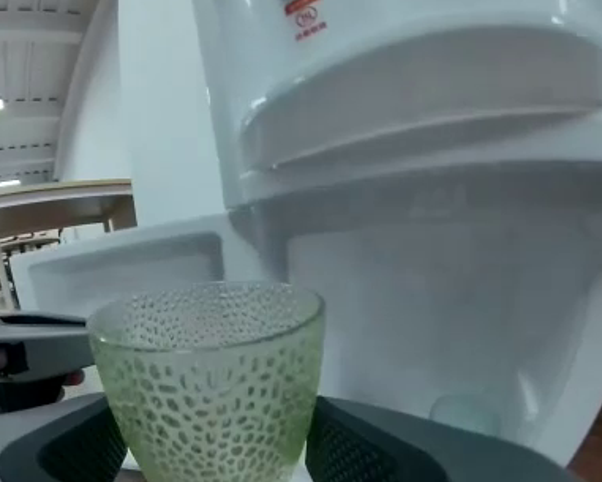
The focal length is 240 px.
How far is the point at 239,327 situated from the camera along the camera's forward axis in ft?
0.30

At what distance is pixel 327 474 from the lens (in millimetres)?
60

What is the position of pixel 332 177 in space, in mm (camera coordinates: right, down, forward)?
(19, -37, 147)

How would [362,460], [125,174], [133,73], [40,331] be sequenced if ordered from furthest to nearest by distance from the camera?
[125,174] > [133,73] > [40,331] > [362,460]

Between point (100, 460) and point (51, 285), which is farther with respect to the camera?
point (51, 285)

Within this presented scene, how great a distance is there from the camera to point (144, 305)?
0.08 m

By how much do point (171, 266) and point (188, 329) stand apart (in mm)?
175

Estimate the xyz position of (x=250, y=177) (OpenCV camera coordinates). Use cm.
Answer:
(-3.6, -4.8, 17.7)

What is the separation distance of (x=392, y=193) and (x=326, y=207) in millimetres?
50

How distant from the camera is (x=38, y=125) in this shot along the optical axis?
2.29 meters

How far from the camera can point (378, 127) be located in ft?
0.40

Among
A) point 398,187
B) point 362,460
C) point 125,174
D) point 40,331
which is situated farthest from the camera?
point 125,174

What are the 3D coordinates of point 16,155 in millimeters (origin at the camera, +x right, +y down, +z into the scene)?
(-5034, -2021, 2346)

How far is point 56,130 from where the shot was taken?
8.658ft

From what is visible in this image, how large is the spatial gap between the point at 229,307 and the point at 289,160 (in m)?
0.10

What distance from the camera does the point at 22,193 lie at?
22.05 inches

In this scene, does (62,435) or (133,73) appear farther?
(133,73)

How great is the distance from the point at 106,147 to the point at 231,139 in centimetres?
197.2

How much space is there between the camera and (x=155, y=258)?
224mm

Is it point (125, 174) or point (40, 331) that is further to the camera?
point (125, 174)

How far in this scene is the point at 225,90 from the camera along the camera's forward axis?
186mm

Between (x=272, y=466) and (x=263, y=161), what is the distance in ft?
0.55

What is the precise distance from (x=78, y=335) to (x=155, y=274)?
0.14m
